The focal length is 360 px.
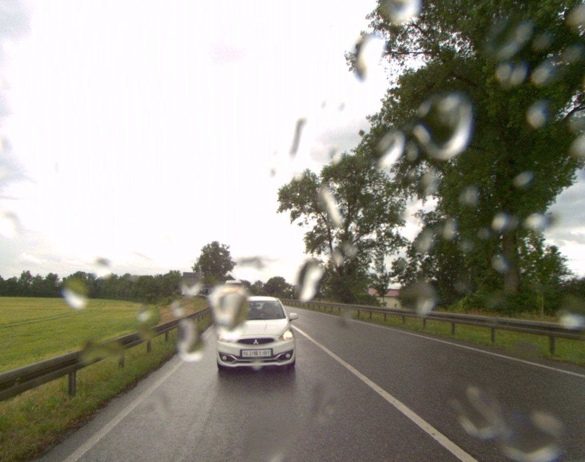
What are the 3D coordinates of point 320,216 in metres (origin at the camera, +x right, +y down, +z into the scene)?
(3.96, -1.90, 55.19)

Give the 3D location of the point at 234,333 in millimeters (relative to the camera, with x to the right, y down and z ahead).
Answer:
(-1150, 2023, 6920)

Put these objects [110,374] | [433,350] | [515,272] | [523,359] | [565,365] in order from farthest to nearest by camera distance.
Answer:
[515,272]
[433,350]
[523,359]
[565,365]
[110,374]

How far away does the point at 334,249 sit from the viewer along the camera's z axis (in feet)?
182

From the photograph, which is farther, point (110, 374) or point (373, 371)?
point (373, 371)

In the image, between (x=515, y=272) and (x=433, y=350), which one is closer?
(x=433, y=350)

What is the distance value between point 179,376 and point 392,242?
170 feet

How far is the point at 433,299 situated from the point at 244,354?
168ft

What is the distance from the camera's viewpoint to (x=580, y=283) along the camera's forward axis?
123 ft

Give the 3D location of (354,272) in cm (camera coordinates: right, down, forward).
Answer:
(903, 616, 5400)

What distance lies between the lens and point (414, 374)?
22.5ft

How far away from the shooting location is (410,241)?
186 ft

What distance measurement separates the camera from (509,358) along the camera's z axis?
28.4 ft

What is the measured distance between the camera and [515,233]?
2546 centimetres

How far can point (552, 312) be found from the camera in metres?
22.6

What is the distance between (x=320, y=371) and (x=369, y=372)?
0.98m

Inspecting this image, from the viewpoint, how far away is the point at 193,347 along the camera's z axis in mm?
10982

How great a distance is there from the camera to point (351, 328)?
15.9m

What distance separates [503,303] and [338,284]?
24.3 meters

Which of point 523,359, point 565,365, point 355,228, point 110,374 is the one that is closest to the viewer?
point 110,374

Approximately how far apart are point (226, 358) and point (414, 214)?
43185mm

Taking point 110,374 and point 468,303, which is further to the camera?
point 468,303

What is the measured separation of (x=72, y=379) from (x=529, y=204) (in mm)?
26111
